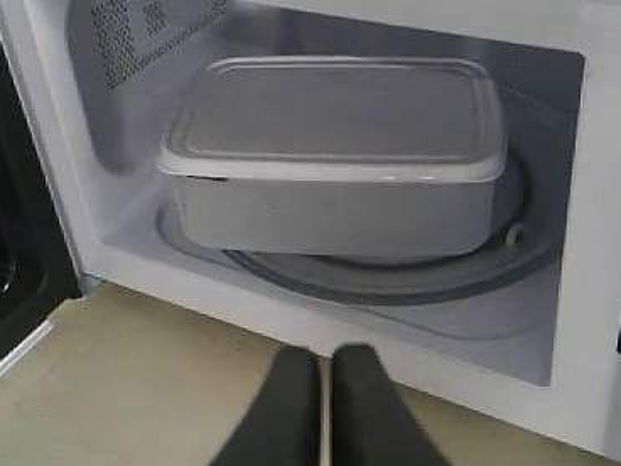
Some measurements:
Q1. Is the spot at <183, 68> less than 830 mm away from where the picture was taken? Write 1 for yes and 0 for no.
A1. 1

Q2. Estimate the true distance between the spot at <429, 265> and the spot at <439, 105>. (Unit: millimeters)
A2. 91 mm.

Q3. Estimate how far from the lens the spot at <103, 151> is. (Unit: millimeters)
A3. 506 mm.

Q4. If I'm looking through this camera, how far away is the spot at <429, 265> in millimeters?
A4. 465 mm.

Q5. How far off is the spot at <574, 449> from whoever took this picture in millimeters?
A5. 423 mm.

Q6. From the camera, how far is the spot at <34, 49> in millimeters?
A6. 436 mm.

